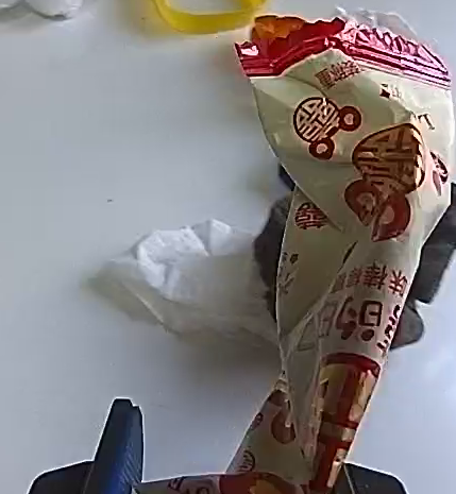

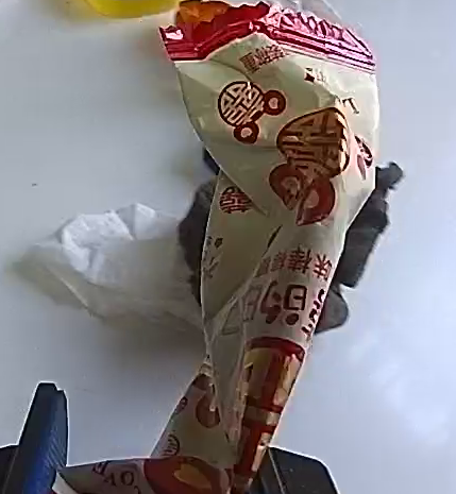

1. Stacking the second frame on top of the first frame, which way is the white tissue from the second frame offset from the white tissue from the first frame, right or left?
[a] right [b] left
b
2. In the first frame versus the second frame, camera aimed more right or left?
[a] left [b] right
a
